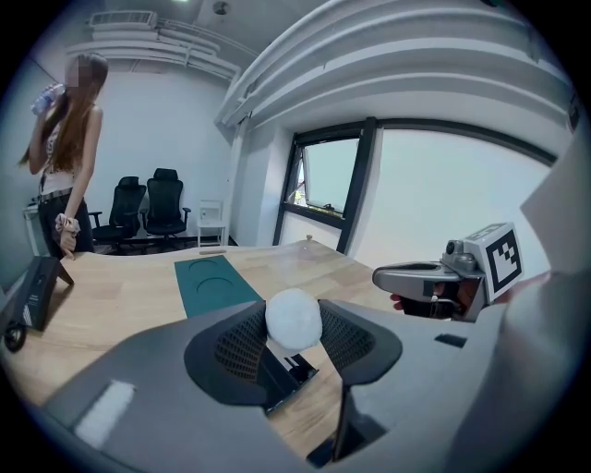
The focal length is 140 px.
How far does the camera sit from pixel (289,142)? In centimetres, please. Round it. 149cm
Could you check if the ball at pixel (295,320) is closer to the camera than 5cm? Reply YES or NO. NO
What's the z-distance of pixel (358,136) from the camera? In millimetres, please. 981mm
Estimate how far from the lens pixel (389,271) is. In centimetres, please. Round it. 16cm
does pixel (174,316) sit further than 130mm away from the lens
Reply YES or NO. YES
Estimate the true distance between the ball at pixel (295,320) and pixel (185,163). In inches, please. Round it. 99in
